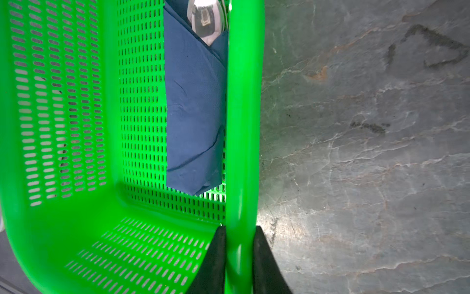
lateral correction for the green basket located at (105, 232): Left.
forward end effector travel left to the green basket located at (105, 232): 0.073 m.
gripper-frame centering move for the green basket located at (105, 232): 0.160 m left, 0.096 m down.
